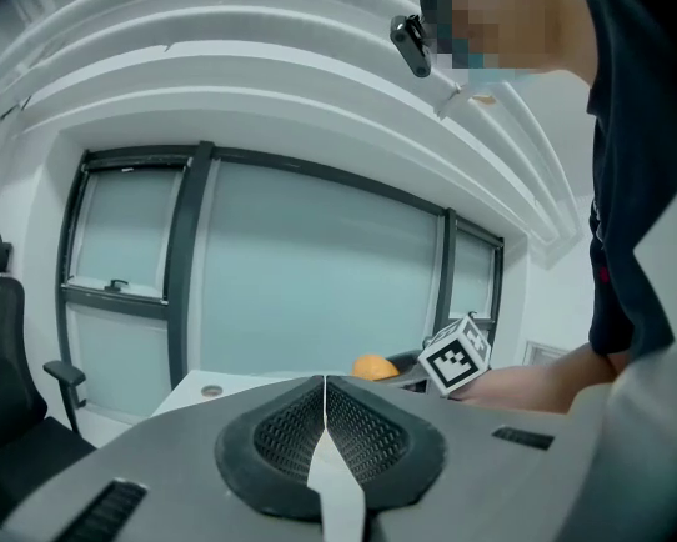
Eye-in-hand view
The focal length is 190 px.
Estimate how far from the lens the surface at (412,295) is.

1.31 metres.

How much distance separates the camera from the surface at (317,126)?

0.72 metres.

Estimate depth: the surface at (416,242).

1.33 metres.

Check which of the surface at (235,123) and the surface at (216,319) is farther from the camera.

The surface at (216,319).

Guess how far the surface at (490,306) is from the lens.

1.66 metres.

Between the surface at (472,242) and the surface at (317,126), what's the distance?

1.61 metres.

